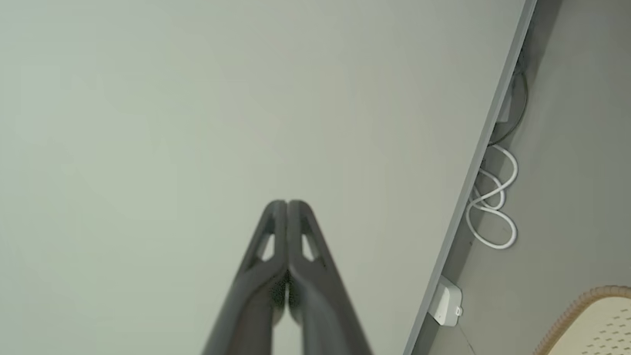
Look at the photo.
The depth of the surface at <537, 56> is 712 mm.
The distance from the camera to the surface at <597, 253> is 553 mm.
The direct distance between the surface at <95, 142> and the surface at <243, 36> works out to 312 mm.
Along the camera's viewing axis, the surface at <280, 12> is 584 mm out.
